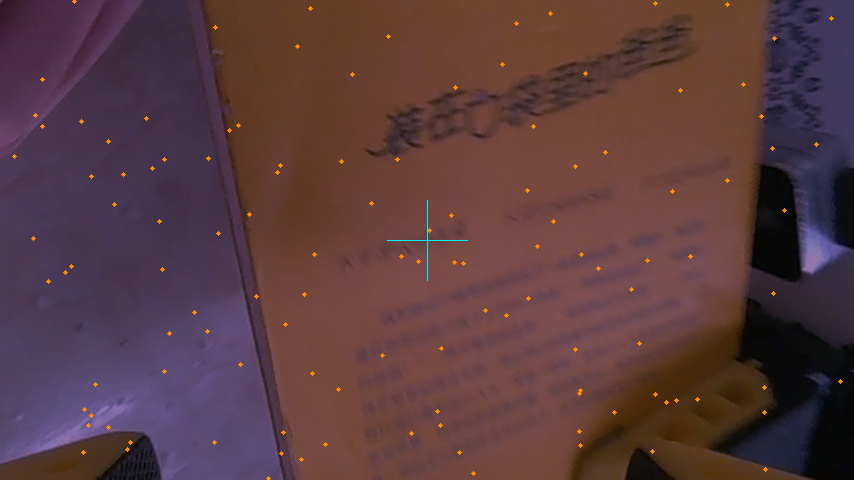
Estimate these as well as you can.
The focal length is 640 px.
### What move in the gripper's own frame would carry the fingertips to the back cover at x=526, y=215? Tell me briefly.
Looks like 3.2 centimeters to the right, 1.1 centimeters up and 6.7 centimeters forward.

